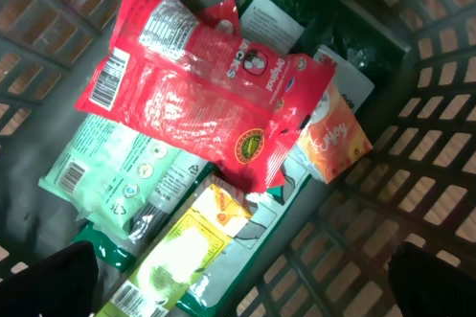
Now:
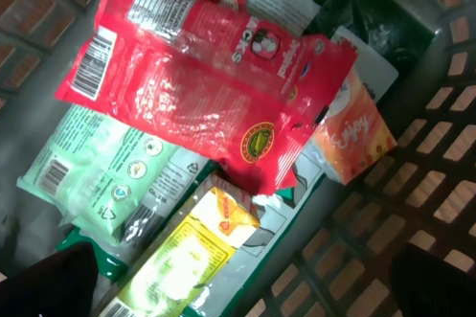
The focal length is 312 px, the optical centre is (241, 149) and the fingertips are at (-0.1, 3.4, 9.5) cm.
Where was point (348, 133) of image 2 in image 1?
[328, 138]
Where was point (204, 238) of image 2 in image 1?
[204, 228]
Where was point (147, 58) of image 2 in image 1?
[155, 75]
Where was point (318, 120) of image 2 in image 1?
[302, 126]
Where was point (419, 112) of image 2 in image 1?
[392, 119]
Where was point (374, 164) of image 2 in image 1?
[354, 165]
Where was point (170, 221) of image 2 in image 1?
[173, 217]
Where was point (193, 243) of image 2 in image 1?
[194, 232]
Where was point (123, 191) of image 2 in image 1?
[132, 189]
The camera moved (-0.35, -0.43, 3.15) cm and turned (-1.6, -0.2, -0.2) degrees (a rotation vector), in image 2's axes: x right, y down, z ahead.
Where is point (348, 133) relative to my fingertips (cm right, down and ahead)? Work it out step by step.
In image 1: (328, 138)
Lens distortion: small
With the camera's turn undone = (328, 138) rotated by (1.6, 0.2, 0.2) degrees = (329, 130)
Disparity in x = 329 - 348 = -19 px
Pixels from centre = 329 - 241 = 88 px
Depth = (focal length * move right - pixels from centre * move ahead) / disparity = (312 * (-0.35) - 88 * 3.15) / (-19) = (-109.2 - 277.2) / (-19) = -386.4 / (-19) = 20.3 cm
Right of the camera = (x - centre x) * depth / focal length = (348 - 241) * 20.3 / 312 = 7.0 cm
Down from the camera = (y - centre y) * depth / focal length = (133 - 149) * 20.3 / 312 = -1.0 cm
From the fingertips = (right, down, depth) - fingertips = (7.0, -1.0, 20.3) - (-0.1, 3.4, 9.5) = (7.1, -4.4, 10.8) cm
Between the fingers? no
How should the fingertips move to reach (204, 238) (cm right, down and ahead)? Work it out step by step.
In image 1: (204, 228)
Lens distortion: small
With the camera's turn undone = (204, 228) rotated by (1.6, 0.2, 0.2) degrees = (205, 219)
Disparity in y = 219 - 238 = -19 px
Pixels from centre = 219 - 149 = 70 px
Depth = (focal length * move down - pixels from centre * move ahead) / disparity = (312 * (-0.43) - 70 * 3.15) / (-19) = (-134.16 - 220.5) / (-19) = -354.66 / (-19) = 18.7 cm
Right of the camera = (x - centre x) * depth / focal length = (204 - 241) * 18.7 / 312 = -2.2 cm
Down from the camera = (y - centre y) * depth / focal length = (238 - 149) * 18.7 / 312 = 5.3 cm
From the fingertips = (right, down, depth) - fingertips = (-2.2, 5.3, 18.7) - (-0.1, 3.4, 9.5) = (-2.1, 1.9, 9.2) cm
Between the fingers? no
